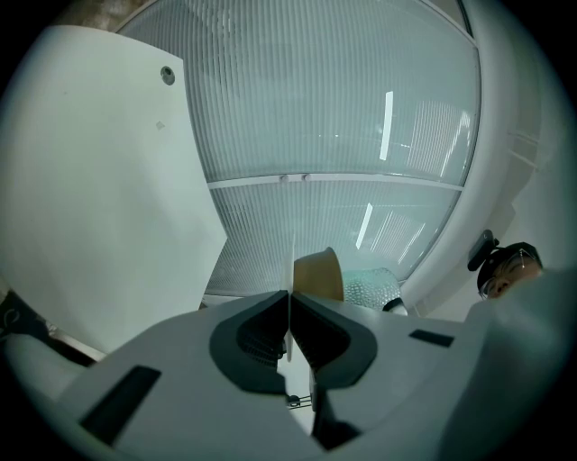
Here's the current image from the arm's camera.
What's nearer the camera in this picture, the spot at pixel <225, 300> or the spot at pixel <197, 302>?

spot at pixel <197, 302>

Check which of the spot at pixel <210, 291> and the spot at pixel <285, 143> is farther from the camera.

spot at pixel <210, 291>

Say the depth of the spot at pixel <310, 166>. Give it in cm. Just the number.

56.4

